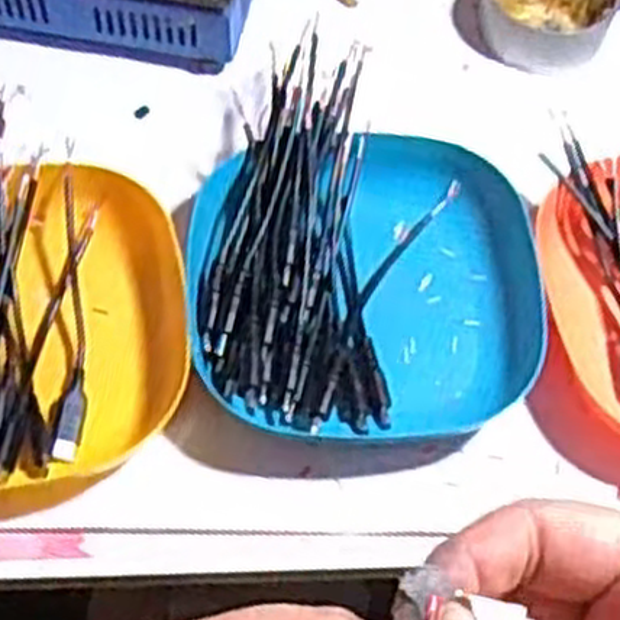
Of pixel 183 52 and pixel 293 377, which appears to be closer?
pixel 293 377

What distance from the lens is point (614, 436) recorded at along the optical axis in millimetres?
426

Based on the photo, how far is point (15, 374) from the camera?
43.1 cm

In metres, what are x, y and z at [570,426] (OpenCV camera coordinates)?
(0.102, 0.046, 0.426)

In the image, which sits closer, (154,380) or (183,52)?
(154,380)

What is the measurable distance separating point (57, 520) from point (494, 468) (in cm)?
16.6

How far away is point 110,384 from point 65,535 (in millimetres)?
62

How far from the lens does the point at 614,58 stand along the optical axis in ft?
1.74

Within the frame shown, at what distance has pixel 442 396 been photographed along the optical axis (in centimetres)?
43.3

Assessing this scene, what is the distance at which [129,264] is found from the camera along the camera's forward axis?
45.8cm

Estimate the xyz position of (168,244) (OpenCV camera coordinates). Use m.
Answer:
(-0.056, -0.026, 0.443)

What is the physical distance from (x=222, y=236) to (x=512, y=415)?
13.7 centimetres

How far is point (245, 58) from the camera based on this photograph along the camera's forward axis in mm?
531

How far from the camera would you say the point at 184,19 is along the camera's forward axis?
19.77 inches

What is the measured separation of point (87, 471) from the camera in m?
0.41

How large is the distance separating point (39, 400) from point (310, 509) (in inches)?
4.44

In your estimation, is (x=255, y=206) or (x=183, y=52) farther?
(x=183, y=52)

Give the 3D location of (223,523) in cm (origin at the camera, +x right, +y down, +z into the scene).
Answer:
(-3.2, 8.0, 41.2)

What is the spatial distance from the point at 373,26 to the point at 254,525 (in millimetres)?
260

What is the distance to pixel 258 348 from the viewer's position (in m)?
0.42

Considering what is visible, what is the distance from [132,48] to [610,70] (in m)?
0.23
